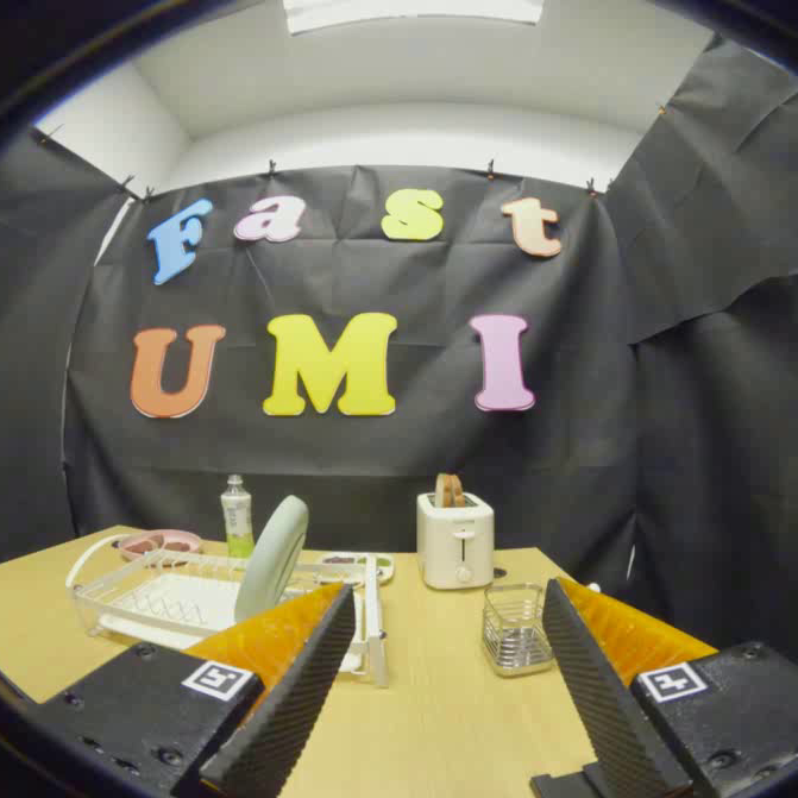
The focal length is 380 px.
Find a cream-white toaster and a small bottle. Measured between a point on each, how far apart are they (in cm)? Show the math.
Cream-white toaster: pixel (453, 531), depth ≈ 61.8 cm
Small bottle: pixel (237, 497), depth ≈ 64.4 cm
Difference in the image plane ≈ 42.1 cm
Depth difference = 64.4 − 61.8 = 2.6 cm
Straight-line distance = √(difference in the image plane² + depth difference²) = √(42.1² + 2.6²) = 42.2 cm
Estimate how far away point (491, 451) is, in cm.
100.4
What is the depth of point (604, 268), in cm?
107.7
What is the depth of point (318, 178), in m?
0.942
